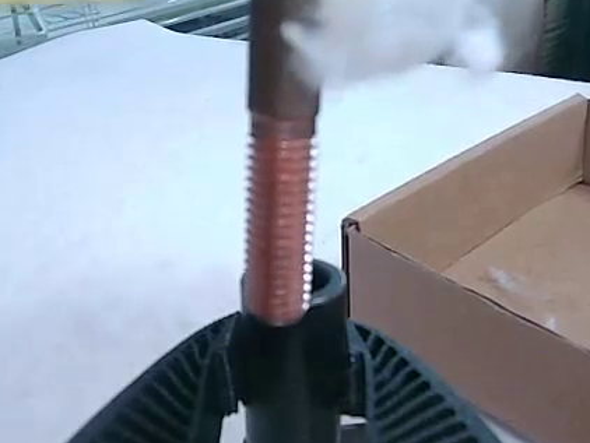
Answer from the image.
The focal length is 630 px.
the depth at the black sleeve at x=295, y=397?
(A) 107 mm
(B) 53 mm
Answer:
(A) 107 mm
How long would a straight line from pixel x=459, y=108 to the black sleeve at x=295, y=397 be?
(A) 347 mm
(B) 162 mm
(C) 742 mm
Answer:
(A) 347 mm
How much distance separates the camera from pixel x=222, y=44?
(A) 112 mm
(B) 198 mm
(C) 349 mm
(D) 617 mm
Answer:
(D) 617 mm
How distant is pixel x=329, y=411 from pixel x=360, y=271?
(A) 21 mm
(B) 80 mm
(C) 41 mm
(D) 157 mm
Answer:
(B) 80 mm
What depth would a depth sensor at the camera report for pixel x=329, y=411?
(A) 23 mm
(B) 65 mm
(C) 111 mm
(D) 38 mm
Answer:
(C) 111 mm
